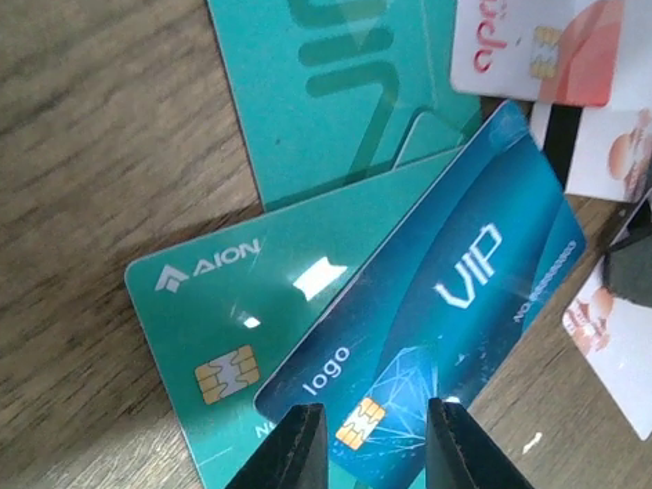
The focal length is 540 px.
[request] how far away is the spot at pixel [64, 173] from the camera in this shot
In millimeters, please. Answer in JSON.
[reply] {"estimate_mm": 84}
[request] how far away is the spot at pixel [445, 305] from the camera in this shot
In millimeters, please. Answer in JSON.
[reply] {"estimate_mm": 124}
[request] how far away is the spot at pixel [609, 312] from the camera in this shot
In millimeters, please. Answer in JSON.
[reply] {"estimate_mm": 162}
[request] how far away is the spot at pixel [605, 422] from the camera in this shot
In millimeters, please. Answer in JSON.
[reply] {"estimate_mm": 177}
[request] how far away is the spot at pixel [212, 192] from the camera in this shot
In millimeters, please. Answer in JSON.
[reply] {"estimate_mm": 95}
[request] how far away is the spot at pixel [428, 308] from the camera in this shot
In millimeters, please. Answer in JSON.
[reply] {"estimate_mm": 122}
